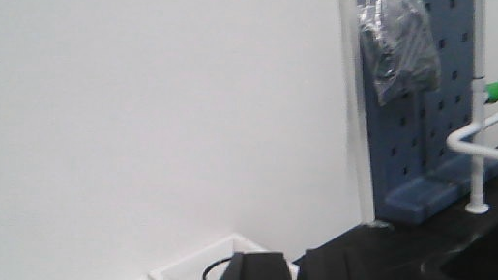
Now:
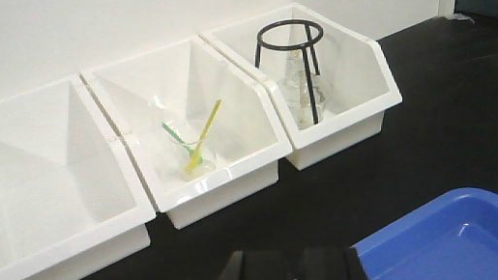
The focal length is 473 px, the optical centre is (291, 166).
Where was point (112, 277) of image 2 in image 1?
out of view
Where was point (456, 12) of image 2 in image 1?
[377, 219]
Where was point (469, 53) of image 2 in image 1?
[393, 261]
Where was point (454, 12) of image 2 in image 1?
[375, 219]
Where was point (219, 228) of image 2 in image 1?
out of view
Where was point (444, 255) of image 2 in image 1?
out of view
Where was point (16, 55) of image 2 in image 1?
out of view
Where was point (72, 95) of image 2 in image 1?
out of view
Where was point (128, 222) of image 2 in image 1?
out of view
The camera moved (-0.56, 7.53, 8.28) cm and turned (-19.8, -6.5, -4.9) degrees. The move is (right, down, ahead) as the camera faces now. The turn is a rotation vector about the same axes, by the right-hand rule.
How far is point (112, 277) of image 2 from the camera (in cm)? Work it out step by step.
In image 1: out of view, so can't triangulate
Depth by eye ≈ 47.8 cm
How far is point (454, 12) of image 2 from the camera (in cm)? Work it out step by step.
In image 1: (375, 219)
Lens distortion: small
With the camera's turn undone = (375, 219) rotated by (19.8, 6.5, 4.9) degrees = (437, 62)
Disparity in y = 62 - 12 = 50 px
Pixels from centre = 62 - 166 = -104 px
Depth = (focal length × move down - pixels from centre × move ahead) / disparity = (473 × 7.53 - (-104) × 8.28) / 50 = (3561.69 - (-861.12)) / 50 = 4422.81 / 50 = 88.5 cm
